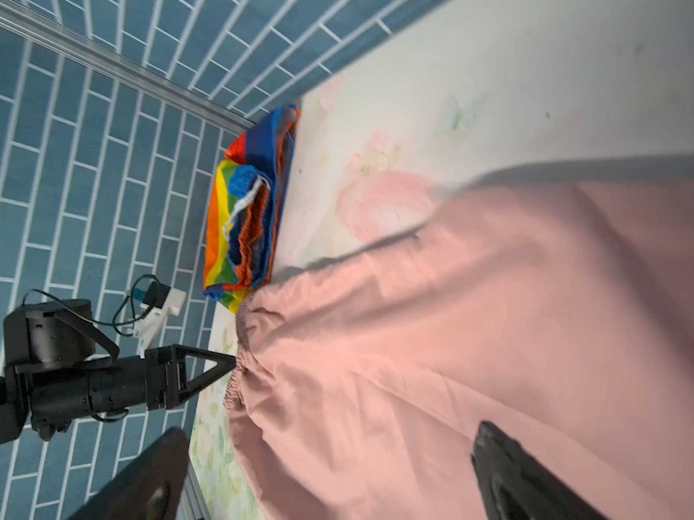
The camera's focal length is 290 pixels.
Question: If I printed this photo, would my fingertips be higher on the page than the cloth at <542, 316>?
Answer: no

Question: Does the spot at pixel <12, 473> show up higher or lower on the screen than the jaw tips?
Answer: lower

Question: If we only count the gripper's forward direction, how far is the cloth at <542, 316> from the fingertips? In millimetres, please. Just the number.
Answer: 90

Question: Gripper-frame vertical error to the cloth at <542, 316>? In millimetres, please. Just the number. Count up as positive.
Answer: -21

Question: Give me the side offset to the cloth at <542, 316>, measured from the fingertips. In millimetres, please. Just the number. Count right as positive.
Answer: +139

